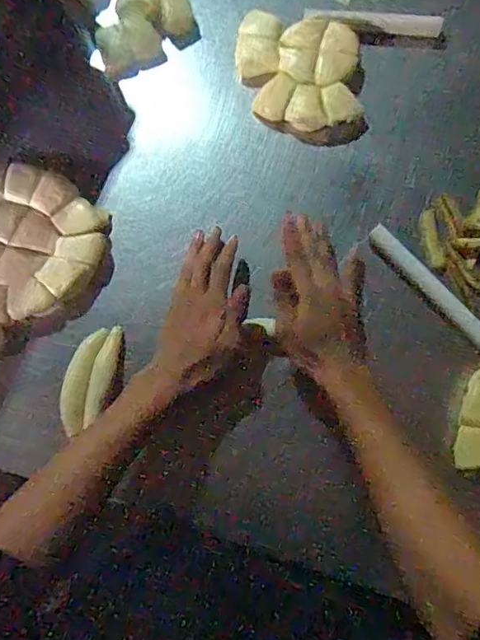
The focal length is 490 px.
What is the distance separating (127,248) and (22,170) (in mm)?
142

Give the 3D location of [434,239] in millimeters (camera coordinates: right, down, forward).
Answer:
(225, -94, 555)

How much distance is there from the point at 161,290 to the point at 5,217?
0.181 m

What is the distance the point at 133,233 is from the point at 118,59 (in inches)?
8.52

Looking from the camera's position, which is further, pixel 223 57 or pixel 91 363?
pixel 223 57

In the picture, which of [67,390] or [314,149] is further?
[314,149]

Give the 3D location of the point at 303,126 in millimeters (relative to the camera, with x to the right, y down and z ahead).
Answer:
(75, -230, 576)

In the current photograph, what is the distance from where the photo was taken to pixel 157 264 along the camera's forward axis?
56.4 centimetres

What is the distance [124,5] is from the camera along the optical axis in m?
0.587

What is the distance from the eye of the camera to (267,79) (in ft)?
1.900

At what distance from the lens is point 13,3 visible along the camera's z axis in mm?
544

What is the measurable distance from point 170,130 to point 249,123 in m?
0.095

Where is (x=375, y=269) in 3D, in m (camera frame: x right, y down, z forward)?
(0.154, -0.057, 0.549)

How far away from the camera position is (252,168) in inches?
22.92

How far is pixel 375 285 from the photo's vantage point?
1.785 ft

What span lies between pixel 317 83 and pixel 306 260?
0.743 ft

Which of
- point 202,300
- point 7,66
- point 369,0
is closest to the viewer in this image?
point 202,300

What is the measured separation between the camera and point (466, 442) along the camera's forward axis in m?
0.504

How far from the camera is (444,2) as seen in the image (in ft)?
2.001

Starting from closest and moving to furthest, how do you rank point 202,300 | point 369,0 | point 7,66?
point 202,300 → point 7,66 → point 369,0

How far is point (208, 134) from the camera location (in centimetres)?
59.1

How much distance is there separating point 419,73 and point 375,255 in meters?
0.245
